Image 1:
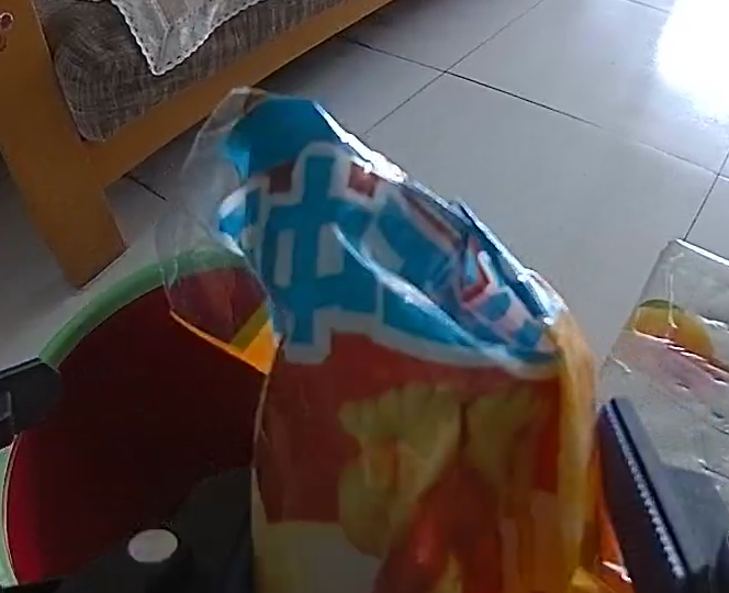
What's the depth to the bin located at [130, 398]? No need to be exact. Around 382 mm
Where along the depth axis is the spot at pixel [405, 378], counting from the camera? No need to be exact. Around 86 mm
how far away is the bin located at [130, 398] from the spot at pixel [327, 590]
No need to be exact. Around 327 mm
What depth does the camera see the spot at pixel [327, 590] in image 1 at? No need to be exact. Around 84 mm
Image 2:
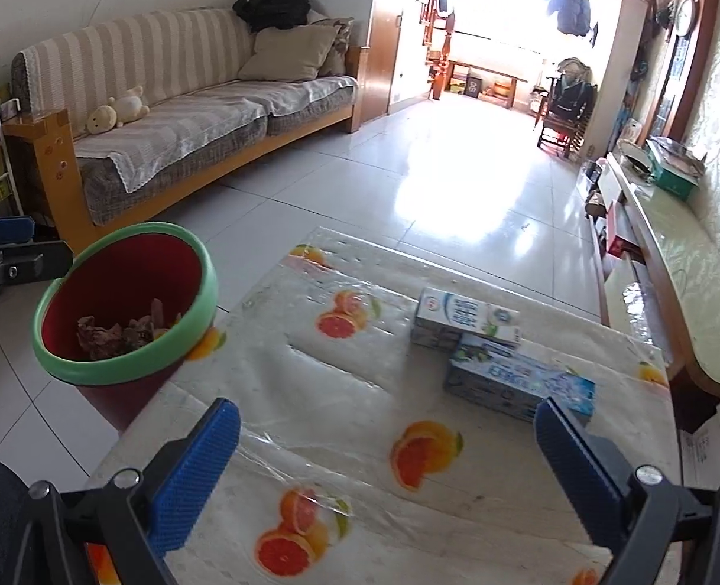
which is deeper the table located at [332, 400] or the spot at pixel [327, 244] The spot at pixel [327, 244]
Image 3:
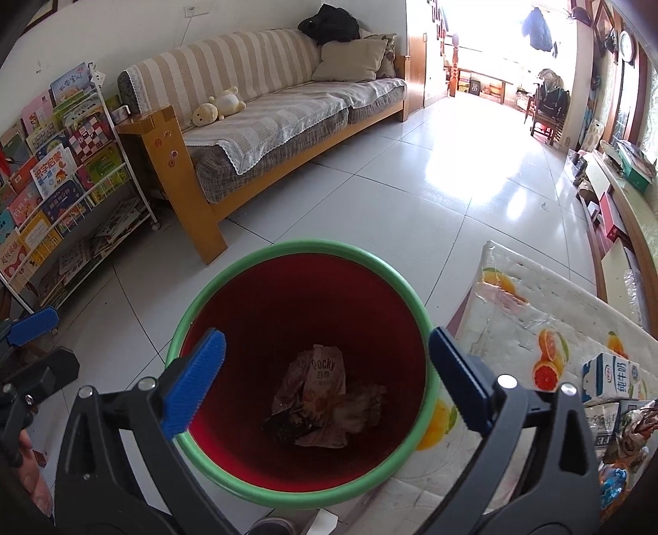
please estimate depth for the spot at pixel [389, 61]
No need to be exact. Around 1408 mm
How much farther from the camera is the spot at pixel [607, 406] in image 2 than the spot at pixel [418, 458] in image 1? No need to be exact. 228 mm
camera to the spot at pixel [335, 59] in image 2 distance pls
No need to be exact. Around 1806 mm
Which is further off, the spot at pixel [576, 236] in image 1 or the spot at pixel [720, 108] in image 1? The spot at pixel [720, 108] in image 1
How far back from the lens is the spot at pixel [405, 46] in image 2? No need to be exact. Around 2433 mm
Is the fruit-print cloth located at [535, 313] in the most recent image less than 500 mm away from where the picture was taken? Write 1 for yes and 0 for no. 1
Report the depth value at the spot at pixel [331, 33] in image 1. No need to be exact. Around 1211 mm
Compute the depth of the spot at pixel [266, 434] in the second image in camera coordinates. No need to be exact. Around 278 mm
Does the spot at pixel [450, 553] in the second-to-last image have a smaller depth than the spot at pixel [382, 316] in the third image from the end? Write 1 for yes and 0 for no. 0
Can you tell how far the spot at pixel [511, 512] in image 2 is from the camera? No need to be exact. Around 235 mm
